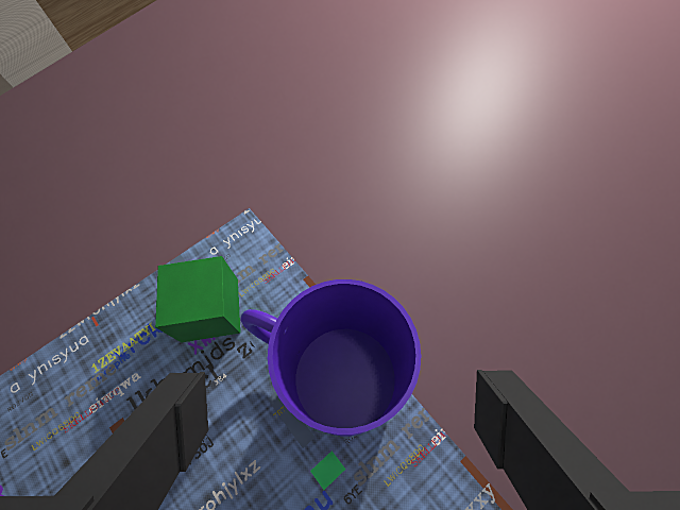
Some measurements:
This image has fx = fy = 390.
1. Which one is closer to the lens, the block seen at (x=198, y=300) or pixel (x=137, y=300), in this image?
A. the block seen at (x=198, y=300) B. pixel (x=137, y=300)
A.
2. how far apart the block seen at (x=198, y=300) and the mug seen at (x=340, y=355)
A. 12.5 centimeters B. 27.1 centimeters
A.
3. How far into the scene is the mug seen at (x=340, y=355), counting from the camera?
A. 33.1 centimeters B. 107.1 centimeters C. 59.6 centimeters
A.
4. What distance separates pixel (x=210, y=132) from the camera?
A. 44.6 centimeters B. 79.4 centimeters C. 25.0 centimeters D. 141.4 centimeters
A.
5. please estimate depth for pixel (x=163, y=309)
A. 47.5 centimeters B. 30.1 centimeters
B.
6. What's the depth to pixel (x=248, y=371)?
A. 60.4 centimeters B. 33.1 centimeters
B.
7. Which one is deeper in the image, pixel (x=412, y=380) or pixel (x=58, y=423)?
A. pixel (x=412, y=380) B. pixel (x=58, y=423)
B.
